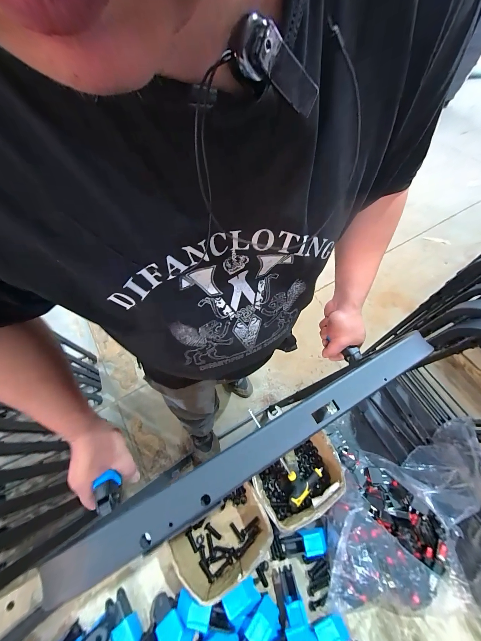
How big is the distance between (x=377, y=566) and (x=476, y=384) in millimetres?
1544

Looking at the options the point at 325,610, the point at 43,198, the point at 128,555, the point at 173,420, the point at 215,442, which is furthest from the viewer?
the point at 173,420

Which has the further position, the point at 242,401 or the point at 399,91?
the point at 242,401

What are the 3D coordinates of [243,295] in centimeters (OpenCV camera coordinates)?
(0.4, -2.8, 26.8)

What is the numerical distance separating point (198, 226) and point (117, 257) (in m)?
0.07

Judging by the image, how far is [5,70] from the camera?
0.370 ft

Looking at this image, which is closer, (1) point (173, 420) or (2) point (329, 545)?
(2) point (329, 545)

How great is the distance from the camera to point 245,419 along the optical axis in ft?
4.11

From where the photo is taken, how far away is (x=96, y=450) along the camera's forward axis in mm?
368

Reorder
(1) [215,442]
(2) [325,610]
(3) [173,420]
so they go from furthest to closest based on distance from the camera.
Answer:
1. (3) [173,420]
2. (1) [215,442]
3. (2) [325,610]

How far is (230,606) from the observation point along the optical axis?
13.62 inches

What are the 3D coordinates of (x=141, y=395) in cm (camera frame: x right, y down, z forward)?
(-56.0, 42.2, 133.6)

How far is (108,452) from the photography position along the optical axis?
372 mm

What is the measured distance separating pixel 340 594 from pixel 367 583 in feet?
0.15

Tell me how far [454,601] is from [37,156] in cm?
74.5

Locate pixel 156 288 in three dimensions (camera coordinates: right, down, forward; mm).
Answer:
(-79, -30, 222)

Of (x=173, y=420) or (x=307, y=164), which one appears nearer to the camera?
(x=307, y=164)

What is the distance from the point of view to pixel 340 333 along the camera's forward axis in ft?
1.45

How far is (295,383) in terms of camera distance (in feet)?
4.45

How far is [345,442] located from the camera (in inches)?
20.01

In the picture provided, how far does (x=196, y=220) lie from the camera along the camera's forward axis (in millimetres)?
190

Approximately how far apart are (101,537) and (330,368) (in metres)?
1.40

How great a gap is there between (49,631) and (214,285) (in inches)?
24.33
